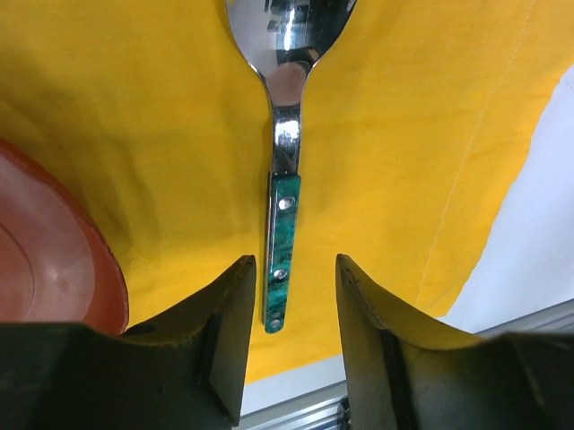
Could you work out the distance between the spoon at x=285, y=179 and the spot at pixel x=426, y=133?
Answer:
0.070 meters.
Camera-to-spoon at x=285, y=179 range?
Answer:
0.142 meters.
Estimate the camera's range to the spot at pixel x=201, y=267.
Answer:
0.165 meters.
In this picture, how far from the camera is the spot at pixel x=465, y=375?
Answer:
0.039 meters.
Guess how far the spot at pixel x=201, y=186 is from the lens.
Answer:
0.137 meters.
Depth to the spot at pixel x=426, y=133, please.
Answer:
0.159 meters.
